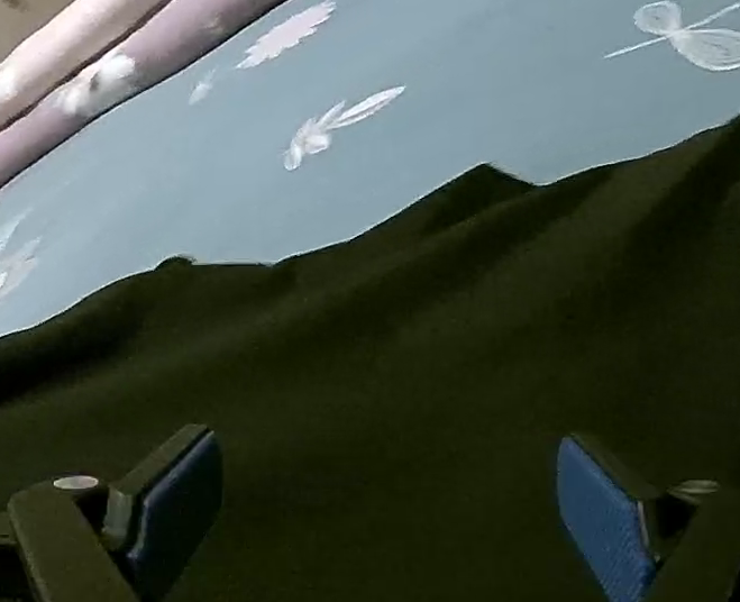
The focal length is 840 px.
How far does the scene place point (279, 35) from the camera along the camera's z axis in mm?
961

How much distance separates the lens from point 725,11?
0.392m

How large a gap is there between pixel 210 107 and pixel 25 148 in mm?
738

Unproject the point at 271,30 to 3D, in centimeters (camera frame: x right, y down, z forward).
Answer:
(-12.7, -34.0, 102.1)

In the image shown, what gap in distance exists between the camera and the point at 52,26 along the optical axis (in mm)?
1400

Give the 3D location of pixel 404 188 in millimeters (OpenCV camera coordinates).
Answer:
(19, -62, 462)

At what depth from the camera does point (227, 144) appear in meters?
0.747

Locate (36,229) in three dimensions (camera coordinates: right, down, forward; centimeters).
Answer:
(-41.9, -8.5, 99.4)

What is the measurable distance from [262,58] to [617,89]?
589 millimetres

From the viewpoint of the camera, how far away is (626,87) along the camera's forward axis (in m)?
0.399

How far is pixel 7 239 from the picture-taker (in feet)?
3.491

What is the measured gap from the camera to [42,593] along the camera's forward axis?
67mm

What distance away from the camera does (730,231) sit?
0.713 ft

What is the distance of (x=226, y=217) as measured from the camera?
1.985ft
